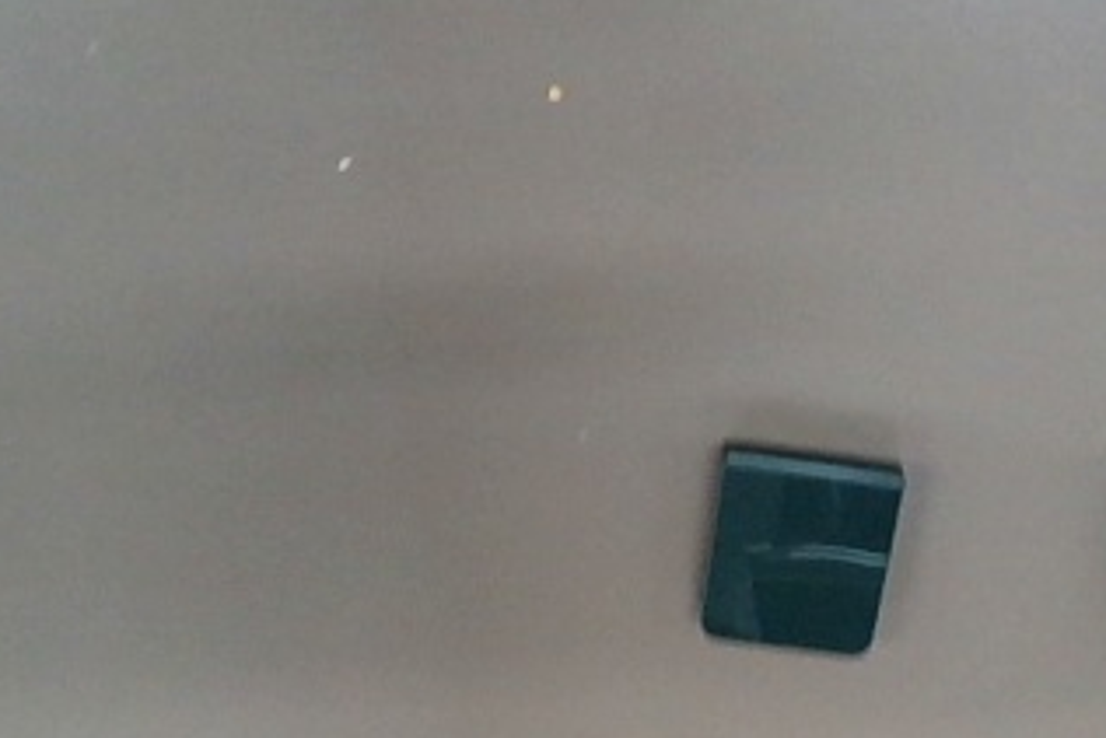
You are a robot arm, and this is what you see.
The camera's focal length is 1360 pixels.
In terms of width, is the black phone smaller than 0.04 metres? Yes or no?

no

Must the black phone go left or right to be in the horizontal centre of the picture?

left

